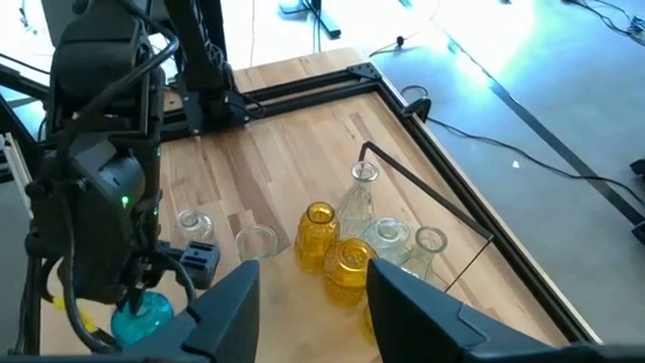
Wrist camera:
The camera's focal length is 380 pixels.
- open gripper how much for the amber vase at (316, 227) (mm)? Number only.
= 51
- Is the blue vase at (133, 326) farther from the camera than the amber vase at (316, 227), or is it the other way around?
= amber vase
